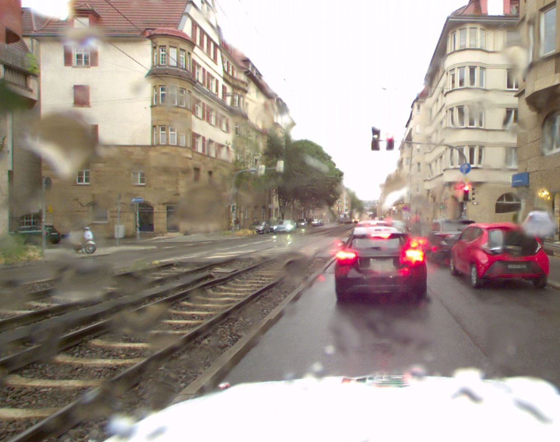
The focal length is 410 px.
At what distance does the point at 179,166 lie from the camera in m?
37.2

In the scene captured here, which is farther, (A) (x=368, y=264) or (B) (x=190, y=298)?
(B) (x=190, y=298)

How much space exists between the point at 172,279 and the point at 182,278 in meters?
0.32

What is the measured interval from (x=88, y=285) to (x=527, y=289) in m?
10.2

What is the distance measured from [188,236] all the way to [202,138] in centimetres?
992

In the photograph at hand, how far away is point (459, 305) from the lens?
6919mm

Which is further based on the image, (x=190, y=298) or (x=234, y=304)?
(x=190, y=298)

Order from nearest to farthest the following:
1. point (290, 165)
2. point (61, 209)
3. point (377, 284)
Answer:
point (377, 284), point (61, 209), point (290, 165)

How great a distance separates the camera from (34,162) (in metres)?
43.4

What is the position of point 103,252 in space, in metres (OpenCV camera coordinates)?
(-7.42, 1.37, 20.37)

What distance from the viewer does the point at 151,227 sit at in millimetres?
38299

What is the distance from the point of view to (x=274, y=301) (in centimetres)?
806

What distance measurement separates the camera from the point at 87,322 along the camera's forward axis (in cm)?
730

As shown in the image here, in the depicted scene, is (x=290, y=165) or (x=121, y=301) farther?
(x=290, y=165)

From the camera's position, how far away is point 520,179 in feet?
53.2

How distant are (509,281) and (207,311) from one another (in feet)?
20.5

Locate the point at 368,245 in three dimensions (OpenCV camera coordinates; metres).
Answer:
(1.68, 0.45, 7.58)

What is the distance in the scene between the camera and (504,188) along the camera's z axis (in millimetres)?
30930

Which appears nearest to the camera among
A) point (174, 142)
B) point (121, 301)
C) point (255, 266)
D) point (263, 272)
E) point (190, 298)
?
point (121, 301)

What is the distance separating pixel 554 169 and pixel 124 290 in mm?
14187

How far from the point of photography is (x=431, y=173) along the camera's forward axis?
4504cm

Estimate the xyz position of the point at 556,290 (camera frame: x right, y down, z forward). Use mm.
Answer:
(5791, 1459, 7686)

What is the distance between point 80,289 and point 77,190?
3074 cm
